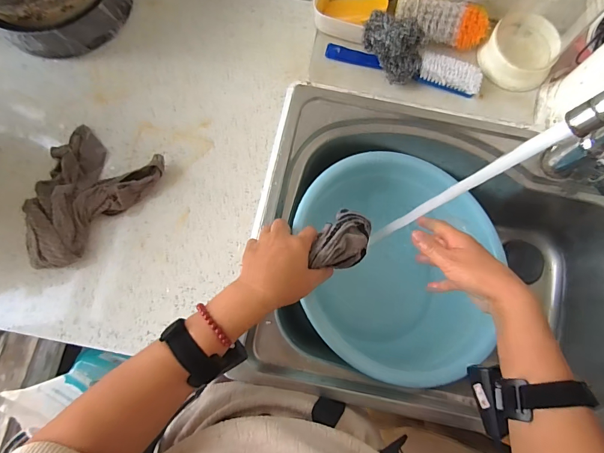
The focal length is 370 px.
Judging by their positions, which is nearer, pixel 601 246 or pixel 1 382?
pixel 601 246

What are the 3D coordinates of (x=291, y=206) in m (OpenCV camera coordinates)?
(-0.015, -0.029, 0.531)

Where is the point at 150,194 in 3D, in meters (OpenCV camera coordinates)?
(-0.211, -0.045, 0.524)

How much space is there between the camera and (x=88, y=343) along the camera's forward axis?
0.48 m

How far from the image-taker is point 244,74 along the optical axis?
558 mm

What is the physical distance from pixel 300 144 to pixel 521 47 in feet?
1.21

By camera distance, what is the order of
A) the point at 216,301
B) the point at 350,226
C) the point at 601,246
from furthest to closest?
the point at 601,246, the point at 350,226, the point at 216,301

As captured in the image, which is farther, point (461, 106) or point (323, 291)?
point (323, 291)

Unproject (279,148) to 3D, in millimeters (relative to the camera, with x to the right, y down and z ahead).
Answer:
(-31, -113, 531)

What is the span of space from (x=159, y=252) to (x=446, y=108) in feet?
1.52

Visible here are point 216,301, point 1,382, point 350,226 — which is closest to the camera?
point 216,301

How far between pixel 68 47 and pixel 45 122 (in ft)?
0.37

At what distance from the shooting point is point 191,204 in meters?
0.52

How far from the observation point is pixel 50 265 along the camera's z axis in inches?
19.09

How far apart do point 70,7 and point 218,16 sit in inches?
7.73

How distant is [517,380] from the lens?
33.9 cm

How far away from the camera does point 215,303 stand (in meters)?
0.37

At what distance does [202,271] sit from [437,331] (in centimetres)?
38.7

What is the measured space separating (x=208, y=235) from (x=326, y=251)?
0.17 m

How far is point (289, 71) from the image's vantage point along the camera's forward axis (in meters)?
0.56

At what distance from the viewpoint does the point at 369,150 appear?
57.4cm

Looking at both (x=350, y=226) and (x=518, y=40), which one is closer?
(x=350, y=226)

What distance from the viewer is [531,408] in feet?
1.05
